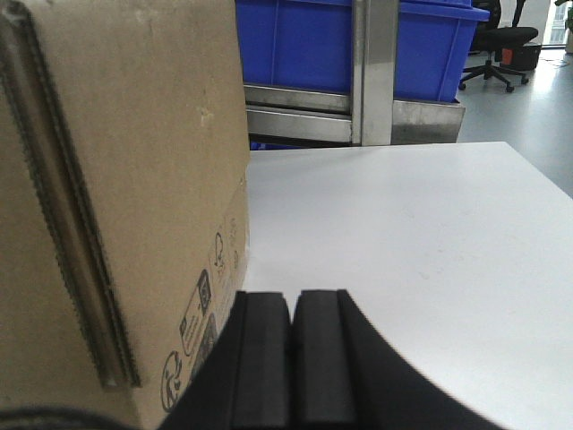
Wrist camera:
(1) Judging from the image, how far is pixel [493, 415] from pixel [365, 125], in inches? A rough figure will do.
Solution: Roughly 20 in in a straight line.
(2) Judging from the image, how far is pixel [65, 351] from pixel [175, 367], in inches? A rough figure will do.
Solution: Roughly 3 in in a straight line.
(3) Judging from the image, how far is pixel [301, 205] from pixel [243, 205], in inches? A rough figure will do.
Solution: Roughly 6 in in a straight line.
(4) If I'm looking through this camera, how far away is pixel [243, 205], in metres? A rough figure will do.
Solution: Pixel [243, 205] sits about 0.40 m away.
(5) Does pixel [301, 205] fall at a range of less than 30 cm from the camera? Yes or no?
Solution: no
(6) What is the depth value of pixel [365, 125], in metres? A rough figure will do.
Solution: The depth is 0.72 m.
